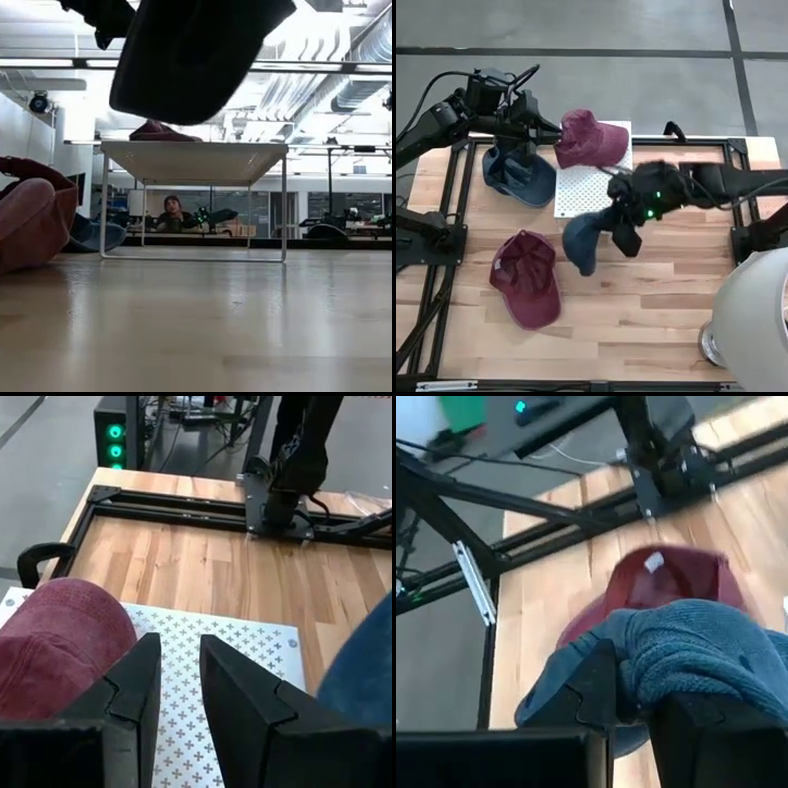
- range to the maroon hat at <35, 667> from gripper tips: 18.7 cm
